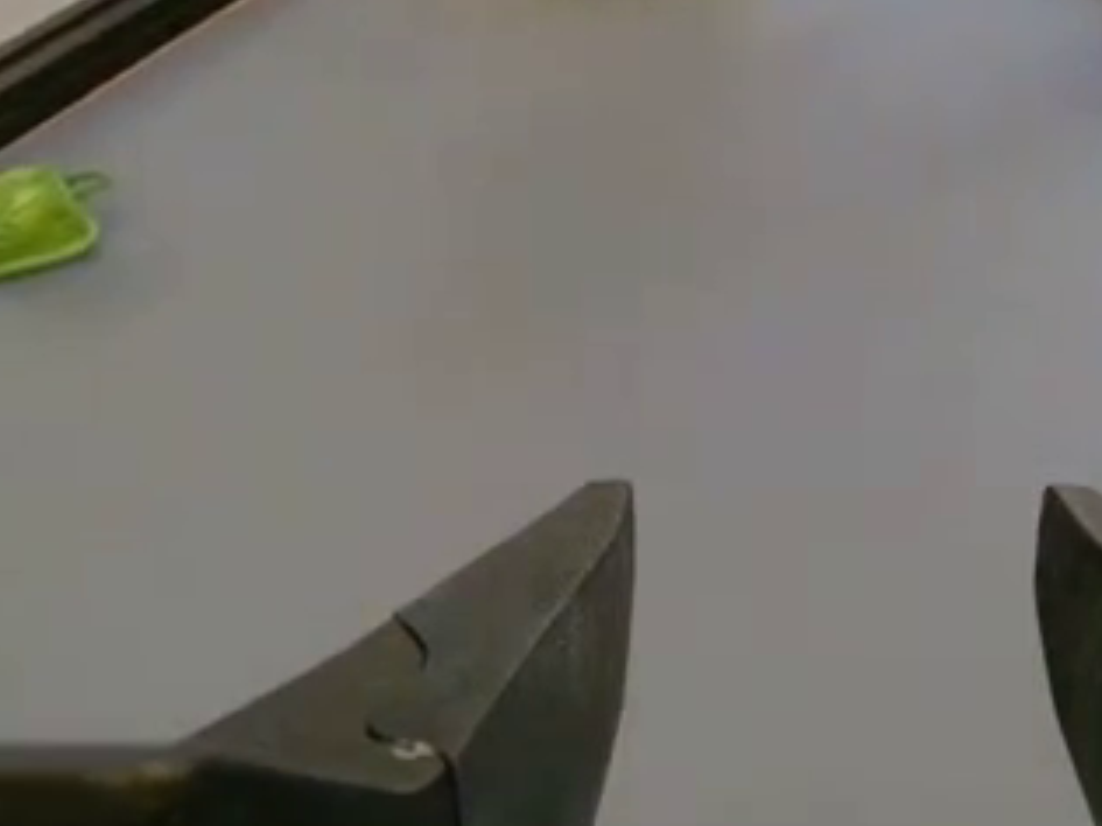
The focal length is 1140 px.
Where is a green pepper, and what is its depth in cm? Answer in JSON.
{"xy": [22, 229], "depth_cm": 33.2}
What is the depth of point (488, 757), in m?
0.066
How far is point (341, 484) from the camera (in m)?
0.311
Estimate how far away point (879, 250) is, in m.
0.410
